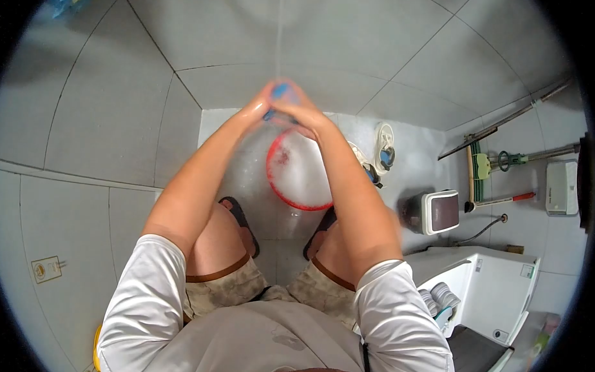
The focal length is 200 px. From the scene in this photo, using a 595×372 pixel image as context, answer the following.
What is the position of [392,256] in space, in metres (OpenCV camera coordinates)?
(0.157, 0.116, 0.287)

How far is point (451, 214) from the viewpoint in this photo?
67.8 centimetres

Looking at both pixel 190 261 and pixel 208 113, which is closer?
pixel 190 261

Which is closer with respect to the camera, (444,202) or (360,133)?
(444,202)

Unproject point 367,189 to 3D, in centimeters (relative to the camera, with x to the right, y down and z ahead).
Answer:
(12.6, 0.6, 34.4)

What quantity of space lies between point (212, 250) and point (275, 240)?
0.533 meters

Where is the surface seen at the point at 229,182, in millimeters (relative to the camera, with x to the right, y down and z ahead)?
(-303, -17, 849)

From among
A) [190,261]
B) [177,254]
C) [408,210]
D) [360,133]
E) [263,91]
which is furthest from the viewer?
[360,133]

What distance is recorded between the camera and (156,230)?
0.262 metres

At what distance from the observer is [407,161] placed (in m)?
0.963

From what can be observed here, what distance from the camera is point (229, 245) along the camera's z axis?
1.337ft

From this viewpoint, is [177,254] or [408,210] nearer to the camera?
[177,254]

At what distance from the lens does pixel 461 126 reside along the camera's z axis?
83.2 centimetres

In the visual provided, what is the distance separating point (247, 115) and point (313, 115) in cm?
13.4

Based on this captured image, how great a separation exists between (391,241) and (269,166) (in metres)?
0.578

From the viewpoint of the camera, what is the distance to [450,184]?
3.267ft

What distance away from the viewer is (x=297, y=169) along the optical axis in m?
0.783

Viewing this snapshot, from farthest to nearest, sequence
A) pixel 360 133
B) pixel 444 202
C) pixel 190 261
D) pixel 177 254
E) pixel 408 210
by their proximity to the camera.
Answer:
pixel 360 133 > pixel 408 210 > pixel 444 202 > pixel 190 261 > pixel 177 254

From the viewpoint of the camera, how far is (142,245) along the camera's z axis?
216 mm

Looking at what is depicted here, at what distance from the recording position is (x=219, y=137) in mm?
348

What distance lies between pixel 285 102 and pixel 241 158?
52.2 centimetres

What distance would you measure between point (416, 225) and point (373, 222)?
0.613 meters

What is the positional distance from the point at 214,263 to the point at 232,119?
293mm
